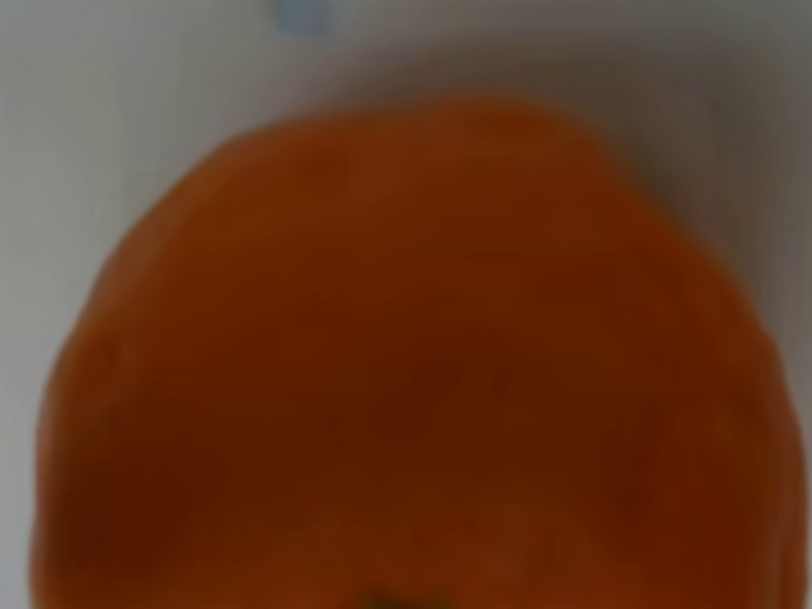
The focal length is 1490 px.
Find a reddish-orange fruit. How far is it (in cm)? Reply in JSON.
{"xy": [419, 441], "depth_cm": 12.1}
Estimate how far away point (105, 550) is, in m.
0.123
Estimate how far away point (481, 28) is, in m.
0.170
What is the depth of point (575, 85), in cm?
17.0
